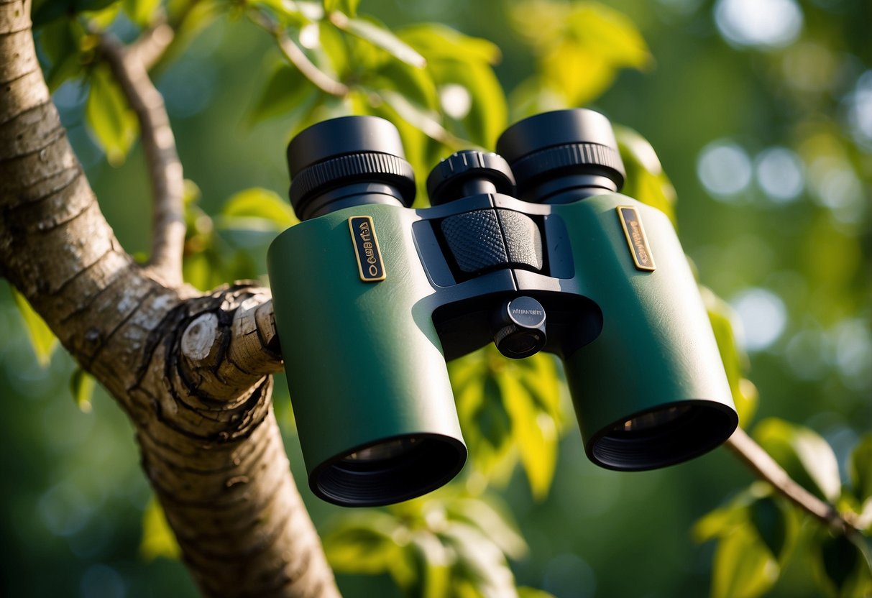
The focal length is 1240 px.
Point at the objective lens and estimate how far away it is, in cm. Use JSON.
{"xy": [381, 451], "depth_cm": 37.3}
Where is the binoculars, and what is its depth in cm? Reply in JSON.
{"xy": [484, 290], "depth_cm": 37.2}
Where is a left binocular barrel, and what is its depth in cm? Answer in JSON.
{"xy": [362, 320], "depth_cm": 34.5}
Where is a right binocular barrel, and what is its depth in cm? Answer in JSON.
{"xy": [635, 301], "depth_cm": 37.2}
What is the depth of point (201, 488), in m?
0.416
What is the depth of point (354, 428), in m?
0.333
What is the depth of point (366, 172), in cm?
38.0
